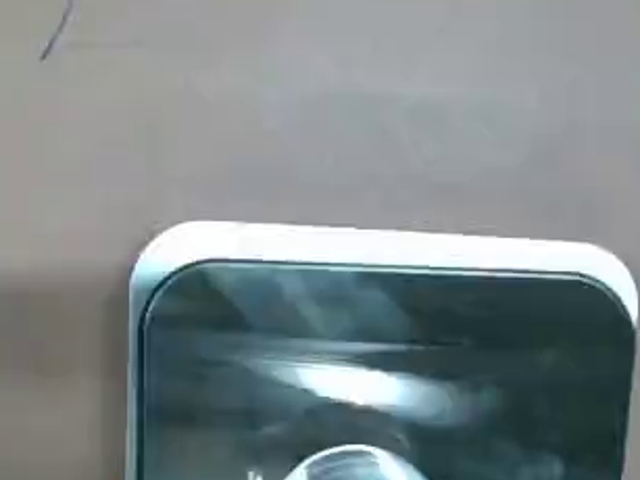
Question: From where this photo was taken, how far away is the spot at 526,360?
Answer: 8.5 inches

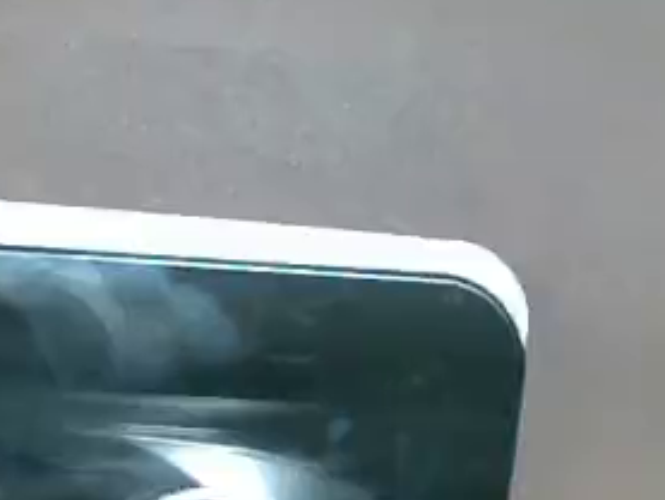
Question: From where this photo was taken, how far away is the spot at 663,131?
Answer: 9.8 inches

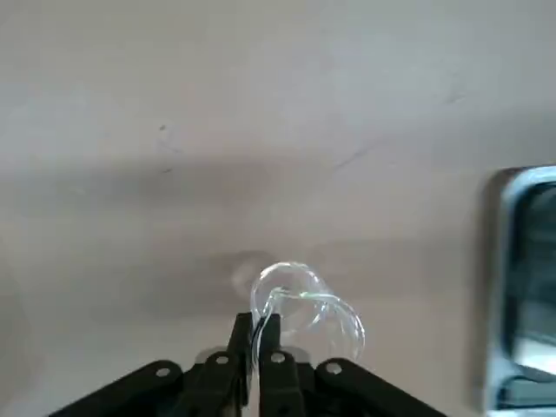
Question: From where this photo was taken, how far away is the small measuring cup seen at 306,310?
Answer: 8.3 inches

